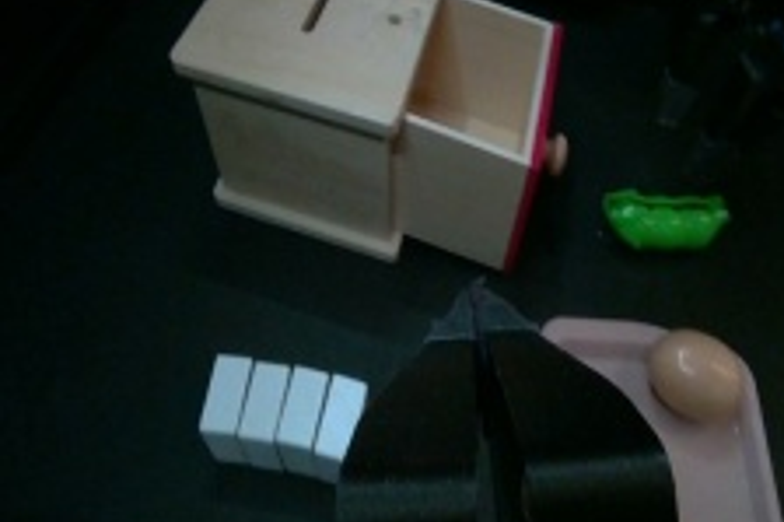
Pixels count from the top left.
gripper aperture needed for the egg at pixel (694, 376) in inches? No need to be exact. Answer: 2 inches.
I want to know how far the egg at pixel (694, 376) is from the camera. (in inches) No need to be exact. Answer: 13 inches.
